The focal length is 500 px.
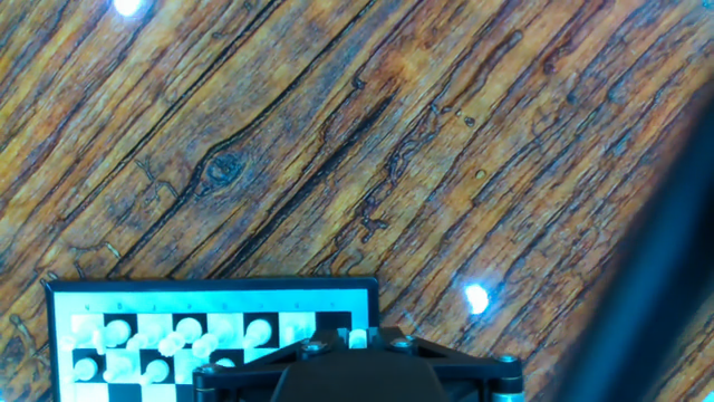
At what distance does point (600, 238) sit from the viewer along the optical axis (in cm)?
31.1

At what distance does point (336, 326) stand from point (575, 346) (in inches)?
5.89

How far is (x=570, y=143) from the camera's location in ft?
1.013

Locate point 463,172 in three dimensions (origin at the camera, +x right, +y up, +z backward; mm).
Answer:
(64, 22, -315)

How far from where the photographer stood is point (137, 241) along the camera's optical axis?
33.3 centimetres

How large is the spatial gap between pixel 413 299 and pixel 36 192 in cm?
25.9

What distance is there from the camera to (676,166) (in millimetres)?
305

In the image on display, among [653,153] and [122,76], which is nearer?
[653,153]

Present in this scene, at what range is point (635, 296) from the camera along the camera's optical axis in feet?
1.021

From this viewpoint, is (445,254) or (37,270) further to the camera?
(37,270)

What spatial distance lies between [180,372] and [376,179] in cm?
17.4

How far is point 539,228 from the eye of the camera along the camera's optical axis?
1.028 feet

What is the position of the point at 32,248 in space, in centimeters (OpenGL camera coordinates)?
(-22.0, -2.7, -33.9)

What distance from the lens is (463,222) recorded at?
1.039ft

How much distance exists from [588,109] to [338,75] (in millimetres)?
154

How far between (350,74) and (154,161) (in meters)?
0.139

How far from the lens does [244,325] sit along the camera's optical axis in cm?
31.5

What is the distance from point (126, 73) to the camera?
326 millimetres

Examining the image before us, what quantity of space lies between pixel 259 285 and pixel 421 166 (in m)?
0.125

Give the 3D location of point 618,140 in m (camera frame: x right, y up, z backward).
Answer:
(0.156, 0.041, -0.307)
